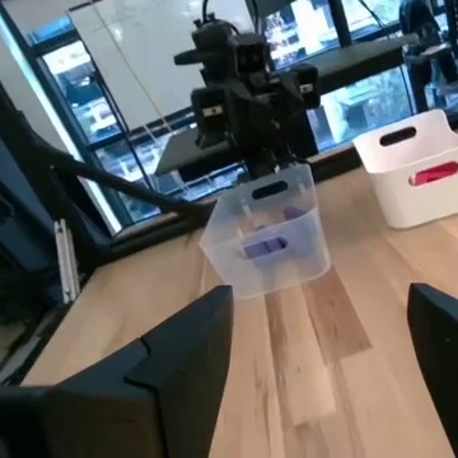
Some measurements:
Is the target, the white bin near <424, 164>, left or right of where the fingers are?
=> Right
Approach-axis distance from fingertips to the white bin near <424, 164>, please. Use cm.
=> 36.2 cm
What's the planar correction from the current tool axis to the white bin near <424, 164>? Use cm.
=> Right by 14.1 cm; down by 3.8 cm
